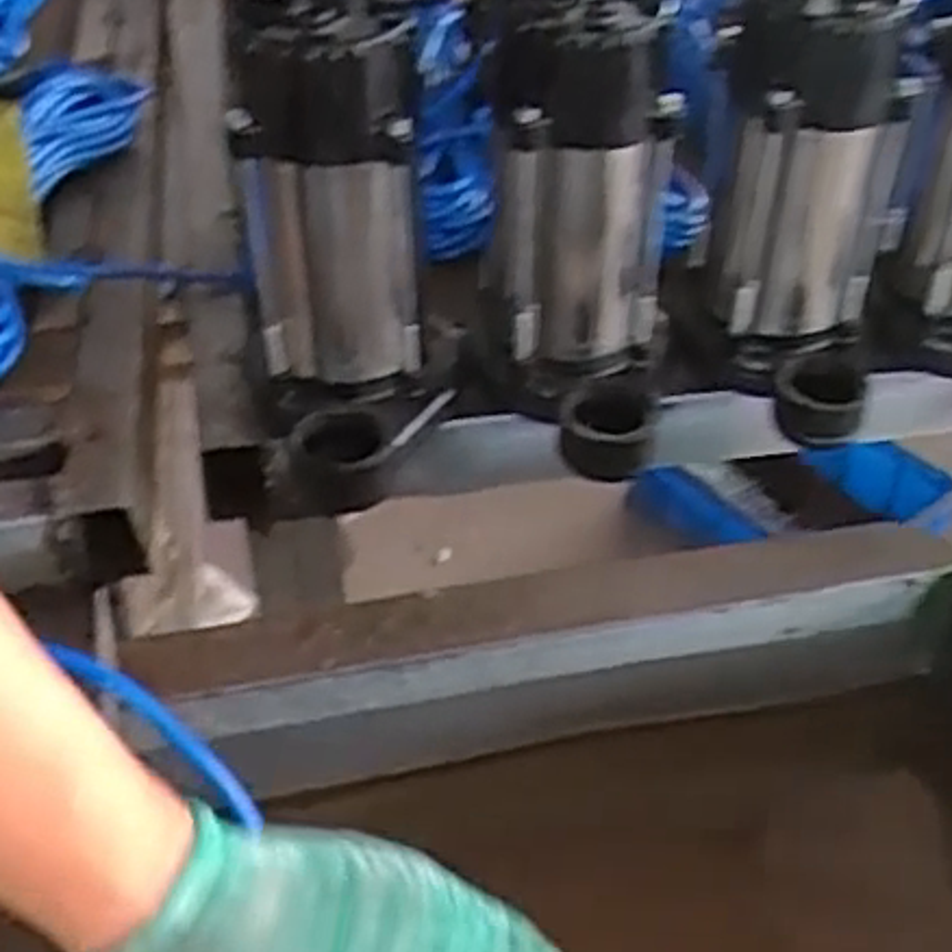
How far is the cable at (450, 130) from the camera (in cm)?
90.1
